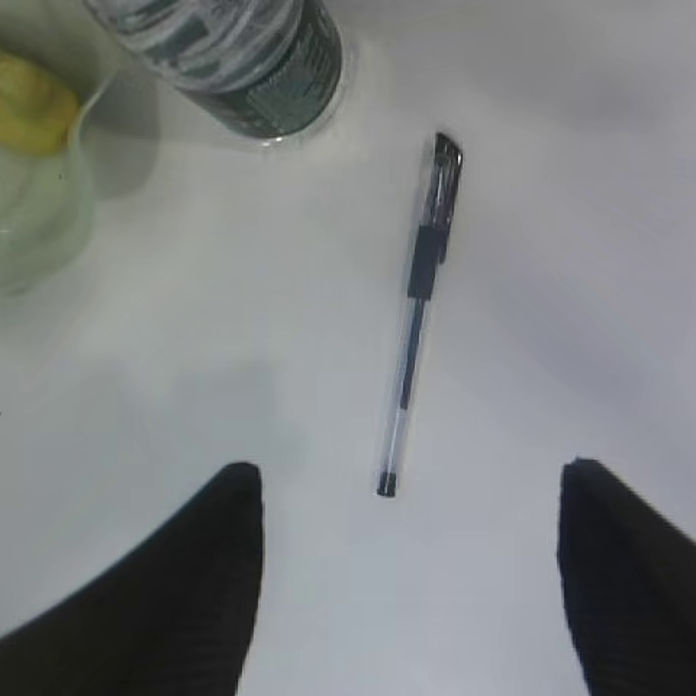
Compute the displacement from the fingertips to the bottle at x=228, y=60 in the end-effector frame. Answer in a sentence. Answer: Your fingertips get to the bottle at x=228, y=60 if you move the hand 5.3 cm left, 7.0 cm up and 12.6 cm forward.
